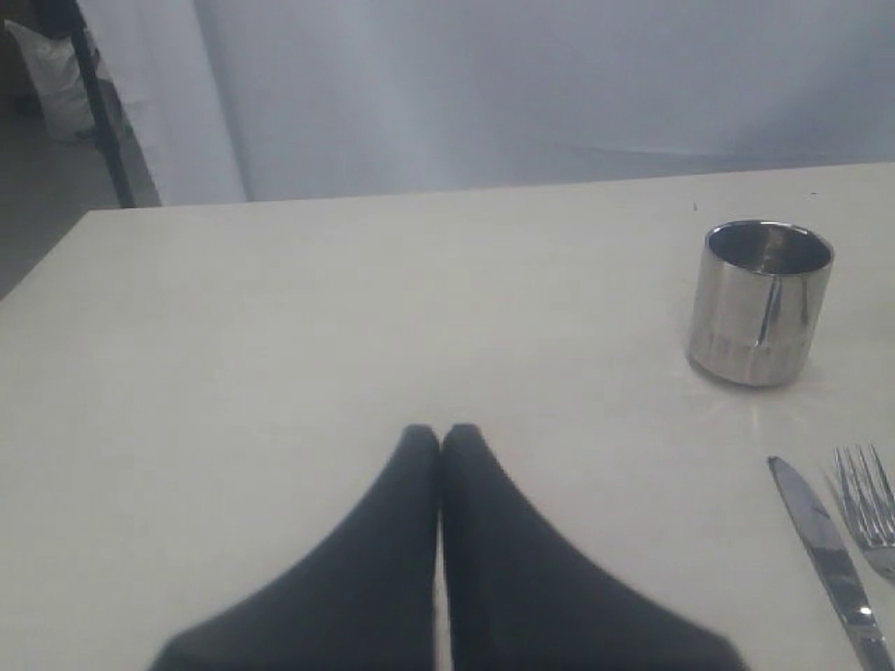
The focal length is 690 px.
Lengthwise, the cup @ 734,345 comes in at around 0.10 m.
